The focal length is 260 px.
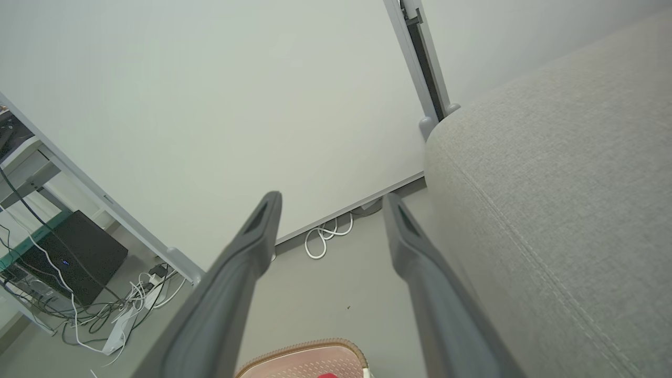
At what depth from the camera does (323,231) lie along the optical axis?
3.129ft

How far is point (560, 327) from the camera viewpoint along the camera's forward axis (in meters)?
0.178

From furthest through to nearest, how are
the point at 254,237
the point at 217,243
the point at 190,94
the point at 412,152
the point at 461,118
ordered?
the point at 217,243 > the point at 412,152 > the point at 190,94 > the point at 461,118 > the point at 254,237

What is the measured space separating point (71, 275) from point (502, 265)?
7.210 ft

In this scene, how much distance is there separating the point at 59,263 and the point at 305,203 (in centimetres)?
168.4

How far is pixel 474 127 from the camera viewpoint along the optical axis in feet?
1.210

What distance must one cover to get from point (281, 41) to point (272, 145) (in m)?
0.268

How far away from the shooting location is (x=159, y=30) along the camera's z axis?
57.1 cm

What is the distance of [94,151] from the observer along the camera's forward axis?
709mm

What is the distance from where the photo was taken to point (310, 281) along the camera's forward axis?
79.4 centimetres

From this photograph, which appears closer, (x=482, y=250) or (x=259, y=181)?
(x=482, y=250)

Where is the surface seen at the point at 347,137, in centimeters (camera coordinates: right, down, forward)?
(3.9, -14.4, 73.5)

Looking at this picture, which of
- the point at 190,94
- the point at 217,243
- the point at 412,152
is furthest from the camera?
the point at 217,243

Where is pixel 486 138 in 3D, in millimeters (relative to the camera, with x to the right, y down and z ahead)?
(202, -65, 335)

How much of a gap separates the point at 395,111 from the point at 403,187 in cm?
31.5

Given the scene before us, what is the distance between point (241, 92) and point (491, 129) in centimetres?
57.4

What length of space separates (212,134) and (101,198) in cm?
43.8

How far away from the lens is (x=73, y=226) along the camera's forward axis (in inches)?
66.24

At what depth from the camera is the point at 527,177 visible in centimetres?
25.4

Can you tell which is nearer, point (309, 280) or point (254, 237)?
point (254, 237)

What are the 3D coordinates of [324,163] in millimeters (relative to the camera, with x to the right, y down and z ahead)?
(-27, -72, 775)

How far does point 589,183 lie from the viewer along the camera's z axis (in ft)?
0.683

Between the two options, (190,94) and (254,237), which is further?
(190,94)
